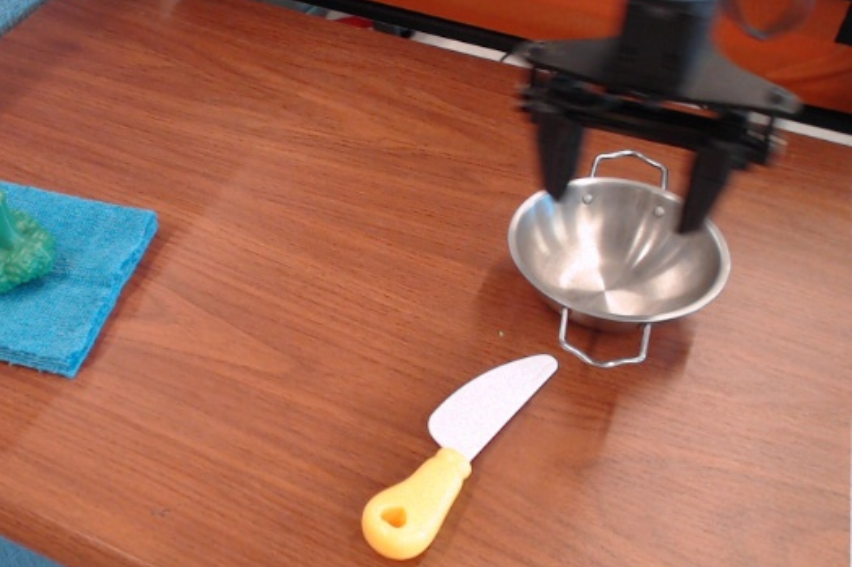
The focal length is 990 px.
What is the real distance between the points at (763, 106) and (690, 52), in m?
0.034
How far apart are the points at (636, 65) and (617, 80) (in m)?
0.010
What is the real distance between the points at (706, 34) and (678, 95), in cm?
2.3
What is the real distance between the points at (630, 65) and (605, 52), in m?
0.022
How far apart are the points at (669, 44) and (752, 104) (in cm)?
3.8
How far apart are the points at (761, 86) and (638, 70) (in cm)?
4.6
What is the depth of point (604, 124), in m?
0.395
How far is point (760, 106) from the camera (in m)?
0.356
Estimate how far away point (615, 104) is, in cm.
39.1
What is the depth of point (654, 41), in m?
0.353
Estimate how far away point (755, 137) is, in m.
0.372
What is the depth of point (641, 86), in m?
0.368
